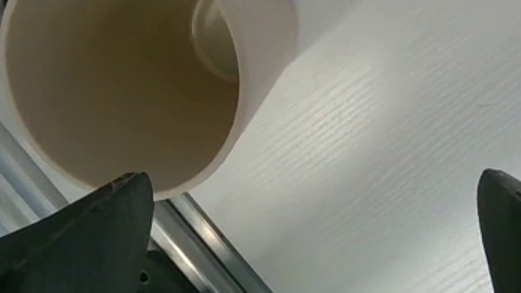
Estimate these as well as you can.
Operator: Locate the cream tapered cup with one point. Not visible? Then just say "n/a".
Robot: (144, 59)
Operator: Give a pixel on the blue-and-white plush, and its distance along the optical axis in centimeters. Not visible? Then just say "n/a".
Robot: n/a
